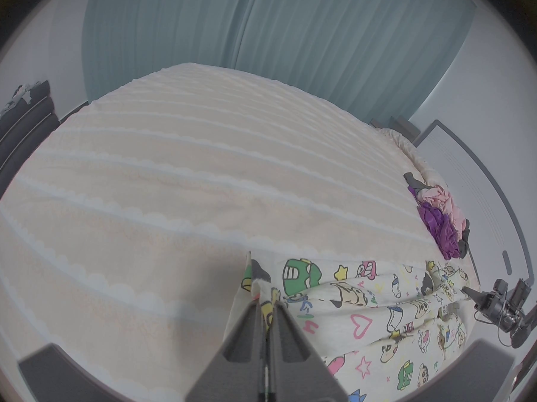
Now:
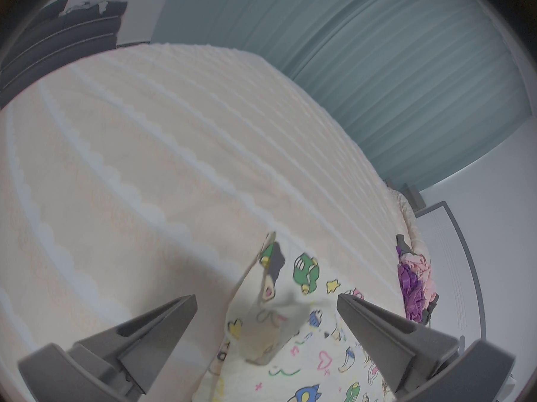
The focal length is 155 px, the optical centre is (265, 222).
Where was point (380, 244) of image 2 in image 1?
[390, 194]
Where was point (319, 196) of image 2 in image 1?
[299, 178]
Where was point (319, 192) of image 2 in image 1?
[296, 173]
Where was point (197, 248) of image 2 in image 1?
[173, 309]
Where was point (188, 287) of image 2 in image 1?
[180, 350]
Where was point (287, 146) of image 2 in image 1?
[241, 141]
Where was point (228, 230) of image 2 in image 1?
[197, 276]
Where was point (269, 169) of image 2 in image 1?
[226, 179]
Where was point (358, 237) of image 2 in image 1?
[362, 202]
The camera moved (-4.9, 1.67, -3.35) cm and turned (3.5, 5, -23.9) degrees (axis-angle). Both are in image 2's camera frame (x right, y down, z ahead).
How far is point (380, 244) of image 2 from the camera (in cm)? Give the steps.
In image 1: (390, 194)
Lens distortion: too large to triangulate
Estimated depth ≈ 40.4 cm
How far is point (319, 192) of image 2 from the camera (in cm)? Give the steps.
In image 1: (296, 173)
Lens distortion: small
Without the rotation = (296, 173) rotated by (-3.5, -5, 23.9) degrees = (297, 197)
Parallax in x = 297 − 319 = -22 px
Pixels from centre = 297 − 265 = 32 px
Depth = (focal length × move right − pixels from centre × move ahead) / parallax = (155 × (-4.9) − 32 × (-3.35)) / (-22) = (-759.5 − (-107.2)) / (-22) = -652.3 / (-22) = 29.6 cm
